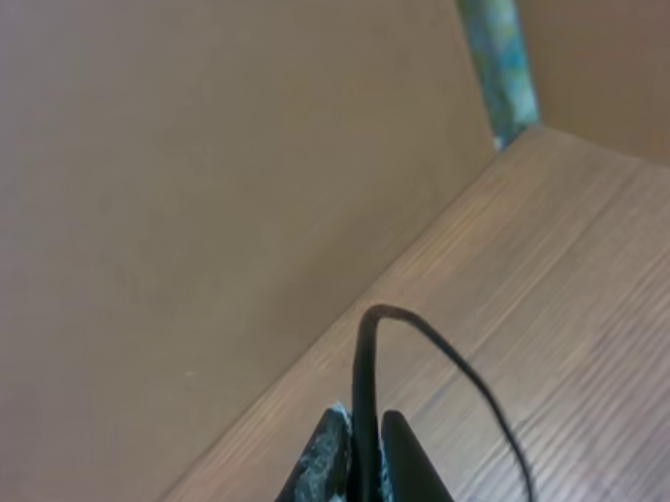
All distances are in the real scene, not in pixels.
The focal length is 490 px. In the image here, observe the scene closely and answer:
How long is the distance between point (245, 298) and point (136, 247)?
0.432 feet

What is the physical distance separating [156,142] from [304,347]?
0.311 meters

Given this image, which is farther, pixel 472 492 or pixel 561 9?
pixel 561 9

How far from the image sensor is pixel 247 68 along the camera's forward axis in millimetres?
431

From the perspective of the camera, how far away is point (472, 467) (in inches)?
17.77

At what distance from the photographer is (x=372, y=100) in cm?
51.4

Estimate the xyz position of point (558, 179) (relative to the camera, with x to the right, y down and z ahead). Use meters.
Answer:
(0.279, -0.090, 0.590)

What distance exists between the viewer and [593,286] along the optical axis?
491 millimetres

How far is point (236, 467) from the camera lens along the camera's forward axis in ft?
1.898

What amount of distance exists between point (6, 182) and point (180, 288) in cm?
16.9

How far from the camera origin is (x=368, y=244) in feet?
1.974

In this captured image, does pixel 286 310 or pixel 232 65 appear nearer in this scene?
pixel 232 65

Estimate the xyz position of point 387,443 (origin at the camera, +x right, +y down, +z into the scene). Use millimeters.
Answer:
(9, 31, 77)

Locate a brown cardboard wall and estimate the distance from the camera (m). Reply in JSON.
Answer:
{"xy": [124, 183], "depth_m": 0.420}

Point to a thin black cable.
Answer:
(439,342)

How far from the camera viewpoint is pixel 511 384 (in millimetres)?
477

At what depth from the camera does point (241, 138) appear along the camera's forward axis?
1.496 ft

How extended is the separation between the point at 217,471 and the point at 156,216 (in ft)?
1.063

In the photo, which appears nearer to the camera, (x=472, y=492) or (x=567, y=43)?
(x=472, y=492)
